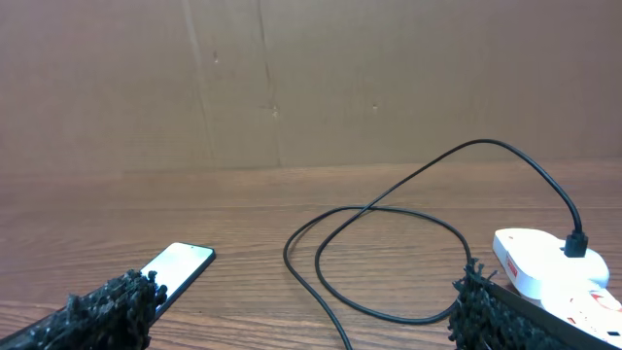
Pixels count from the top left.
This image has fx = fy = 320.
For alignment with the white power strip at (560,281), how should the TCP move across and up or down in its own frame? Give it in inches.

right by 8.3 in and down by 4.8 in

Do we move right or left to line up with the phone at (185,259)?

left

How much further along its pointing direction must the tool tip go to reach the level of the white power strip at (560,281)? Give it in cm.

13.2 cm

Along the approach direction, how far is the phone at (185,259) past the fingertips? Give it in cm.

25.1 cm

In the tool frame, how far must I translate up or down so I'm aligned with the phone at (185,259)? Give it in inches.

down by 7.8 in

